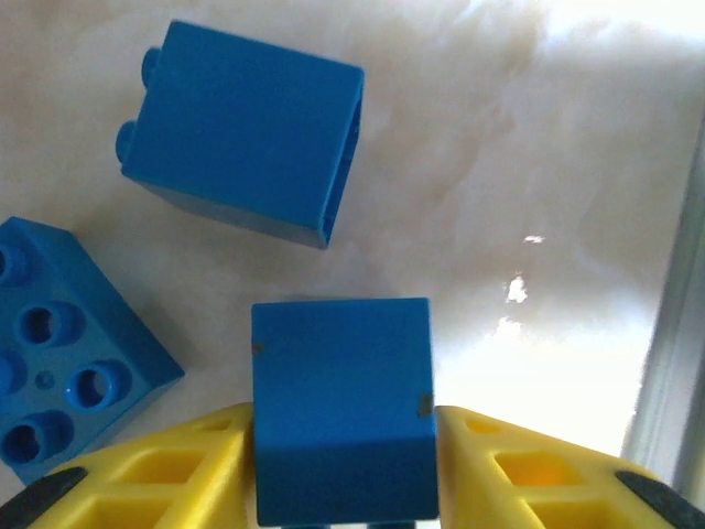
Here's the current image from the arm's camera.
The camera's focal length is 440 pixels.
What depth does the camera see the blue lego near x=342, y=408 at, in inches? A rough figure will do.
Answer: About 3in from the camera.
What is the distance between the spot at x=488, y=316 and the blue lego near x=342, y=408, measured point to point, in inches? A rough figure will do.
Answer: That's roughly 2in.
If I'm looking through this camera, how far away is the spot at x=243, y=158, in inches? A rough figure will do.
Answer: It's about 3in away.
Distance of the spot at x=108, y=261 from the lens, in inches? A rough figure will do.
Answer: Roughly 4in from the viewpoint.
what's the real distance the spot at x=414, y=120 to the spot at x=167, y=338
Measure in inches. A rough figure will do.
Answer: Approximately 3in.
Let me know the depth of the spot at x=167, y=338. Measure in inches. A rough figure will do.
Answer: It's roughly 4in from the lens.
